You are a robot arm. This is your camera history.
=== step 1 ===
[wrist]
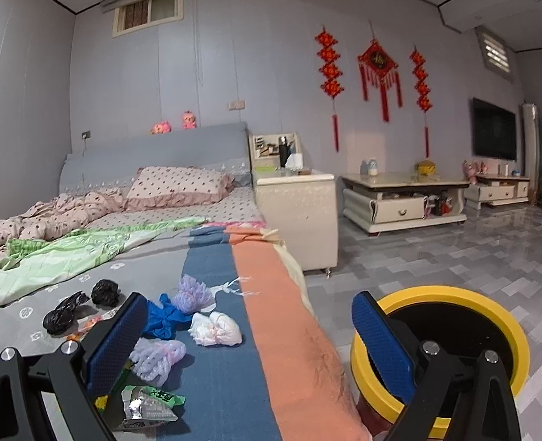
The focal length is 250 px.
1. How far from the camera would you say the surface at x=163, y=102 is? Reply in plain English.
From the lens, the surface at x=163, y=102 is about 7.2 feet away.
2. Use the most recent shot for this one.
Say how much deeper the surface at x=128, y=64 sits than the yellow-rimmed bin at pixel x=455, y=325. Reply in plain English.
How much farther the surface at x=128, y=64 is than the yellow-rimmed bin at pixel x=455, y=325 from the camera: 5.6 feet.
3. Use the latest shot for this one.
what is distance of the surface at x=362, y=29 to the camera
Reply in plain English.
The camera depth at the surface at x=362, y=29 is 7.1 feet.
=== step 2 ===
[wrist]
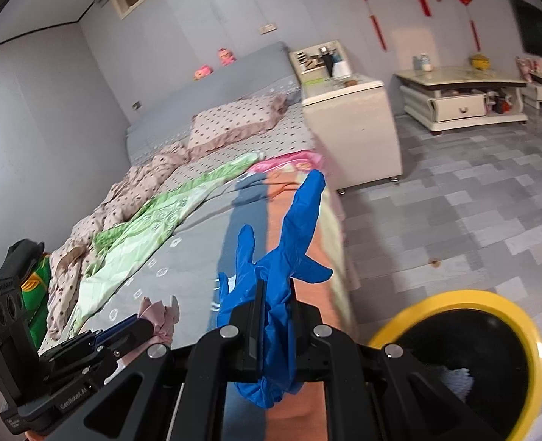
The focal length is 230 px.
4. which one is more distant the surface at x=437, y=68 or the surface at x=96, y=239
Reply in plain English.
Between the surface at x=96, y=239 and the surface at x=437, y=68, the one that lies farther from the camera is the surface at x=437, y=68.
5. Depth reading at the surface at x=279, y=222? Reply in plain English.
The surface at x=279, y=222 is at a depth of 1.8 feet.
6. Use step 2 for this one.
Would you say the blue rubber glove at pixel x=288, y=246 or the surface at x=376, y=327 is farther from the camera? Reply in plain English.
Seen from the camera, of the blue rubber glove at pixel x=288, y=246 and the surface at x=376, y=327 the further one is the surface at x=376, y=327.
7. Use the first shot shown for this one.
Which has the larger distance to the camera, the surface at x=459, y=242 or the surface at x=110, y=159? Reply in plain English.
Of the surface at x=459, y=242 and the surface at x=110, y=159, the more distant from the viewpoint is the surface at x=110, y=159.
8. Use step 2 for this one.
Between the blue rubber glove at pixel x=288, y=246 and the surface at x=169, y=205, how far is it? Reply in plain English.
Between the surface at x=169, y=205 and the blue rubber glove at pixel x=288, y=246, the distance is 3.2 feet.
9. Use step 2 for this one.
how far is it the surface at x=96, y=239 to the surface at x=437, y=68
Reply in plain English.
The distance from the surface at x=96, y=239 to the surface at x=437, y=68 is 10.5 feet.
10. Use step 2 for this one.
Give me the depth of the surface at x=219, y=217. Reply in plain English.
In camera coordinates, the surface at x=219, y=217 has a depth of 2.3 feet.
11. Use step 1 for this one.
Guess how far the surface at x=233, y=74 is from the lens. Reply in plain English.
Along the camera's viewing axis, the surface at x=233, y=74 is 7.3 feet out.
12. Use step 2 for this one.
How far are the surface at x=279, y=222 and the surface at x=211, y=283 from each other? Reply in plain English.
The real-world distance between the surface at x=279, y=222 and the surface at x=211, y=283 is approximately 0.7 feet.
